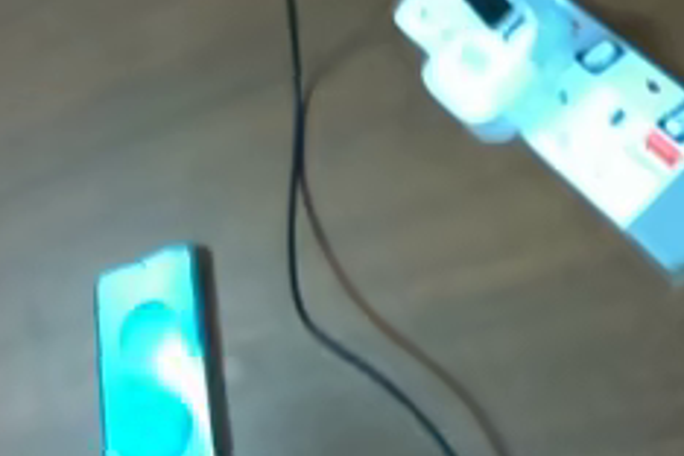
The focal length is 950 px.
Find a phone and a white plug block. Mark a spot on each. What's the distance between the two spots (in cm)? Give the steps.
Phone: pixel (159, 372), depth ~ 50.1 cm
White plug block: pixel (551, 83), depth ~ 43.4 cm
Gap in the image plane ~ 24.6 cm
Depth gap = 50.1 - 43.4 = 6.7 cm
Total distance = sqrt(gap in the image plane**2 + depth gap**2) = sqrt(24.6**2 + 6.7**2) = 25.5 cm
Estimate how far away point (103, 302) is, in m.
0.531
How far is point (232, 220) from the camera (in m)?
0.523
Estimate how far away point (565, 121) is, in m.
0.435
